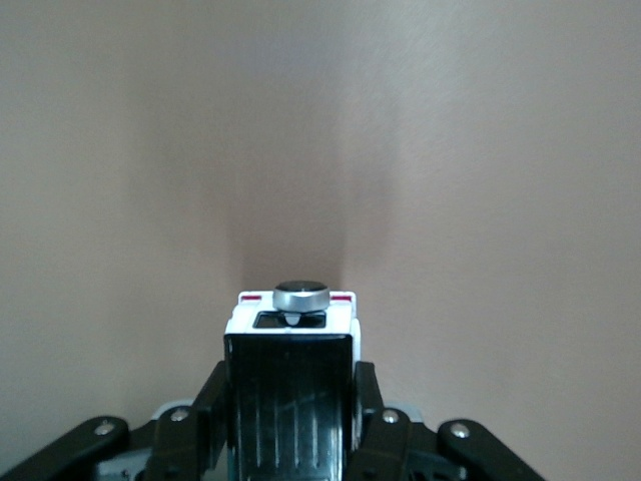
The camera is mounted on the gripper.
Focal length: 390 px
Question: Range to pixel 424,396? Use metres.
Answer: It's 0.221 metres away.

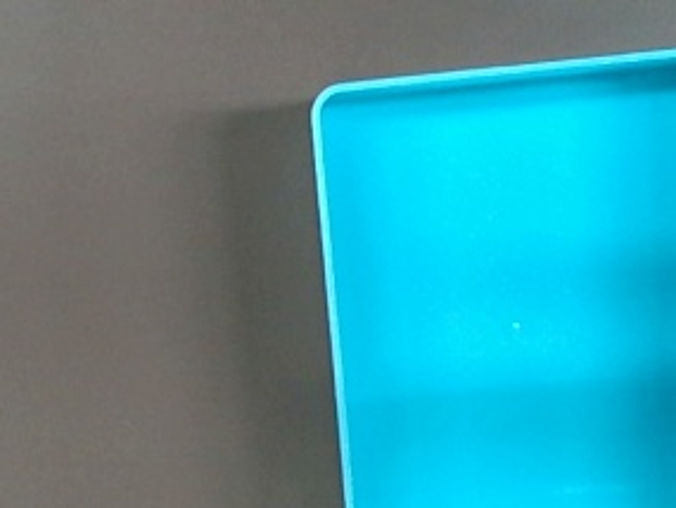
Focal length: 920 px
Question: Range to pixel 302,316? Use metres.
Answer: It's 0.545 metres away.

